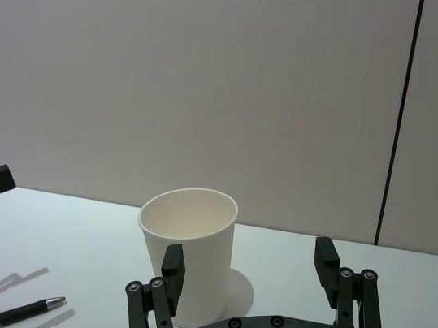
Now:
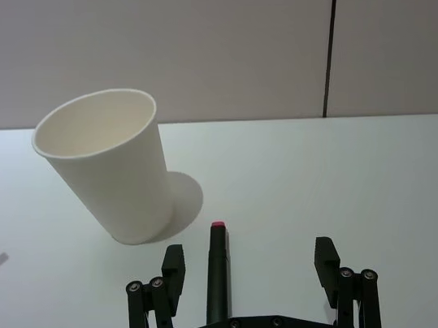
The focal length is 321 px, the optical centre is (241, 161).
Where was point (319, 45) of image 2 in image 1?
[378, 182]
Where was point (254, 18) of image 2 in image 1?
[325, 152]
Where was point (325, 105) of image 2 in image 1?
[378, 236]
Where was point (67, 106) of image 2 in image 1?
[167, 195]
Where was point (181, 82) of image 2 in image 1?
[252, 191]
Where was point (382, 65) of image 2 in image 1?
[436, 210]
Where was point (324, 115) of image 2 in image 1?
[375, 243]
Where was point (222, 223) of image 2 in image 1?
hidden
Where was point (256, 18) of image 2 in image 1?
[326, 152]
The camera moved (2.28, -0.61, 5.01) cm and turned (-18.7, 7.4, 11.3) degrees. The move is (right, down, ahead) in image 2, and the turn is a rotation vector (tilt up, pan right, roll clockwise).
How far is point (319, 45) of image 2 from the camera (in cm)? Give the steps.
In image 1: (378, 182)
Lens distortion: small
With the camera's turn undone = (378, 182) rotated by (18.7, -7.4, -11.3) degrees = (327, 54)
Parallax in y = 54 - 45 = 9 px, too small to triangulate
Depth: about 34.0 cm
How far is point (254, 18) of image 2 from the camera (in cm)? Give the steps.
In image 1: (325, 152)
Lens distortion: small
With the camera's turn undone = (325, 152) rotated by (18.7, -7.4, -11.3) degrees = (272, 31)
Parallax in x = 272 - 254 = 18 px
Pixels from centre = 272 - 241 = 31 px
Depth = (focal length * move right - pixels from centre * move ahead) / parallax = (321 * 2.28 - 31 * 5.01) / 18 = (731.88 - 155.31) / 18 = 576.57 / 18 = 32.0 cm
